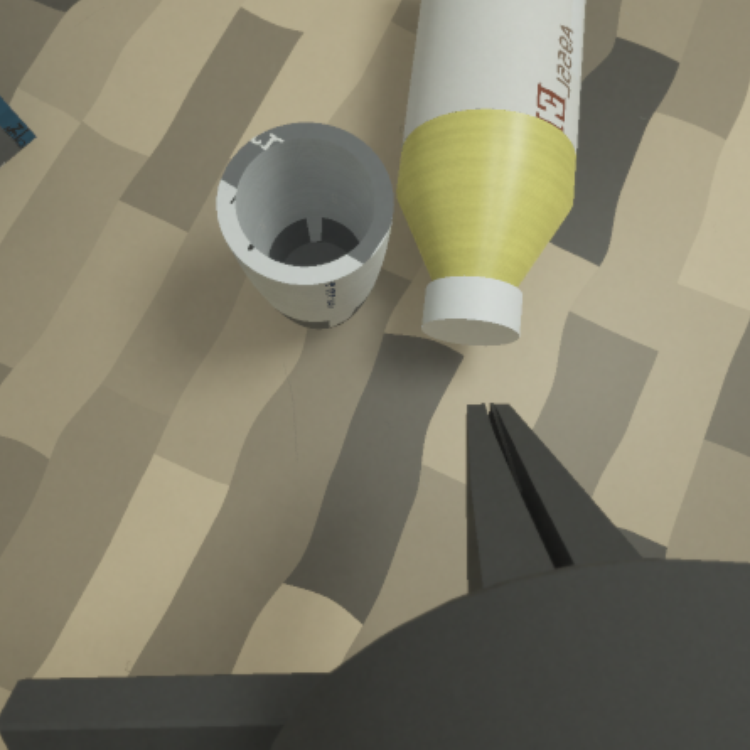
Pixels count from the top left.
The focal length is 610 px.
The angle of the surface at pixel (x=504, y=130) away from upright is 90 degrees.
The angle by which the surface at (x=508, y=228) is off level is 32 degrees.
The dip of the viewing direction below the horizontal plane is 79 degrees.
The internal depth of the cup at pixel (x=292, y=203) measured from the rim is 5.9 centimeters.
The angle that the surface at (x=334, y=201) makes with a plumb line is 5 degrees.
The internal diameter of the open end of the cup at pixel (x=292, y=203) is 3.6 centimeters.
